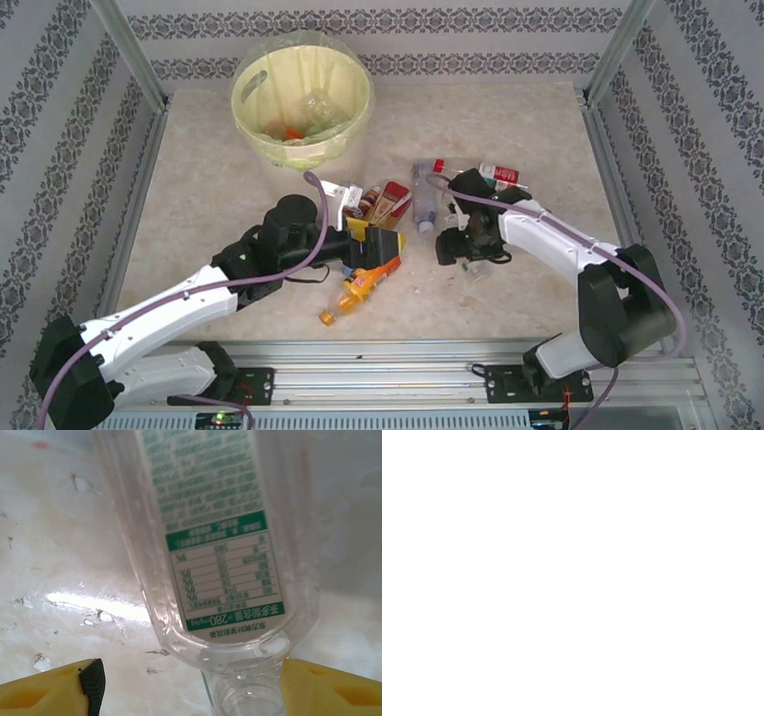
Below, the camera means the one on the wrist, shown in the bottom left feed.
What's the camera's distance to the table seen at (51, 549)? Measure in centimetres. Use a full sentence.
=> The distance from the camera to the table seen at (51, 549) is 13.5 cm.
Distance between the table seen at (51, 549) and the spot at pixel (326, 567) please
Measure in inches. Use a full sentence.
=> The distance of the table seen at (51, 549) from the spot at pixel (326, 567) is about 5.7 in.
